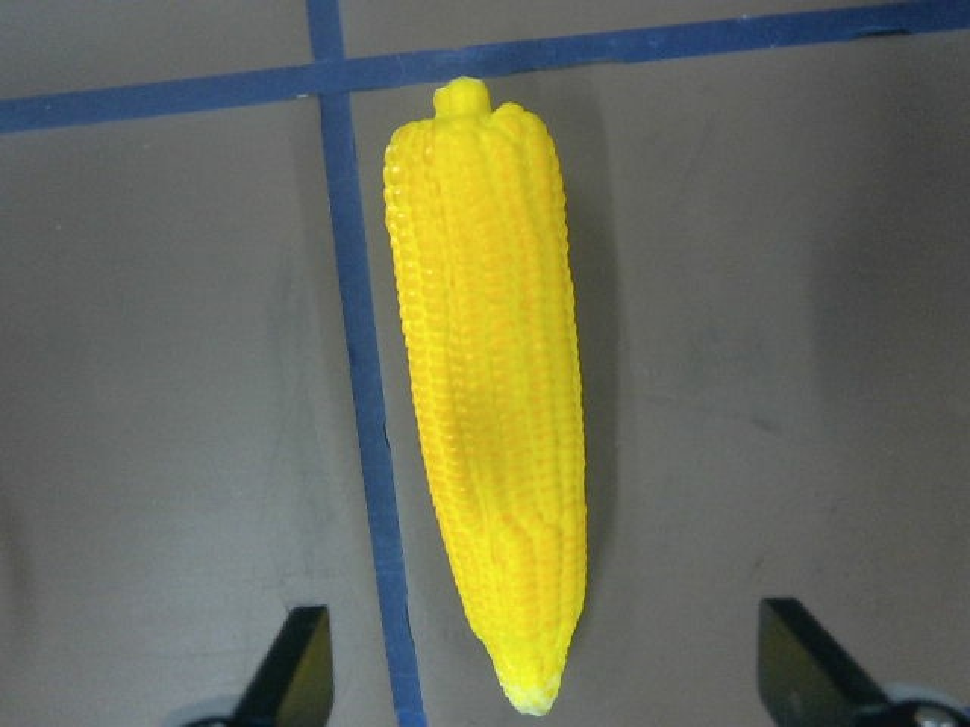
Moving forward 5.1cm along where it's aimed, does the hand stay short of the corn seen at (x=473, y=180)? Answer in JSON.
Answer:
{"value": false}
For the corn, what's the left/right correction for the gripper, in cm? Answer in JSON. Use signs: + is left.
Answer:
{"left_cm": 1.6}
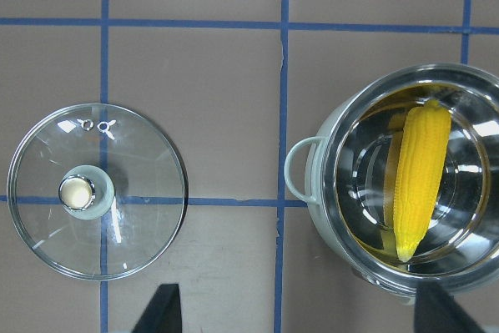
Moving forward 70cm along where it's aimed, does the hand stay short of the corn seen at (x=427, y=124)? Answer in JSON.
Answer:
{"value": false}
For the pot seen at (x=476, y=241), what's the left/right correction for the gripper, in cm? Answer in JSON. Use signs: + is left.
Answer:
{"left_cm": -21.6}
